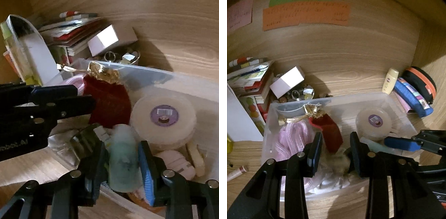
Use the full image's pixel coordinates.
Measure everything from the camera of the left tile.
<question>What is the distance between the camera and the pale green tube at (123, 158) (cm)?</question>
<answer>approximately 10.9cm</answer>
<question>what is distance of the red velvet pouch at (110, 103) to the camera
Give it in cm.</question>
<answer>approximately 19.6cm</answer>
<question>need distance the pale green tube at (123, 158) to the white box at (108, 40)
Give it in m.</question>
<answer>approximately 0.208m</answer>
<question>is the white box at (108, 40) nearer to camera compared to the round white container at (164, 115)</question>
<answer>no</answer>
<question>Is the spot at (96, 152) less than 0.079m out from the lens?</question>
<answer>no</answer>
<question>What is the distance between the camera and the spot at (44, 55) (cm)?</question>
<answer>approximately 27.5cm</answer>
